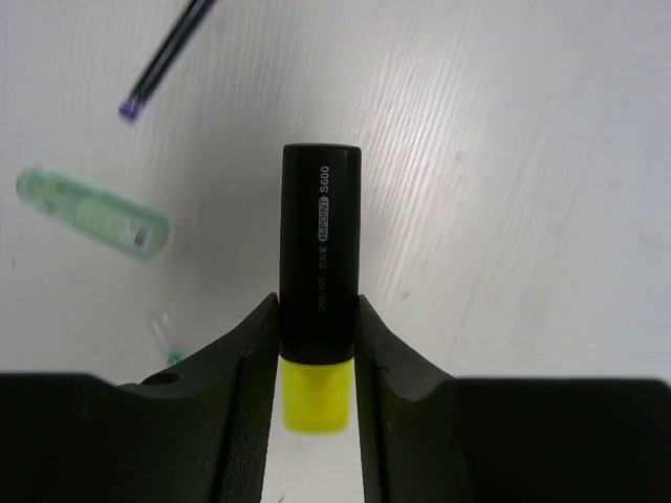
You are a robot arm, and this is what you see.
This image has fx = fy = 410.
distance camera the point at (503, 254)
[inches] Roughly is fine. 10 in
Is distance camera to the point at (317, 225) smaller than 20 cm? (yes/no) yes
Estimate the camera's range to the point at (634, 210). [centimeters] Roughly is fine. 25 cm
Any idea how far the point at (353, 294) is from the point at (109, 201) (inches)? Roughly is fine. 7 in
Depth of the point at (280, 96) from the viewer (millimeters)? 227 mm
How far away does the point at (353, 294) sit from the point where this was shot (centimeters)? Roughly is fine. 14 cm
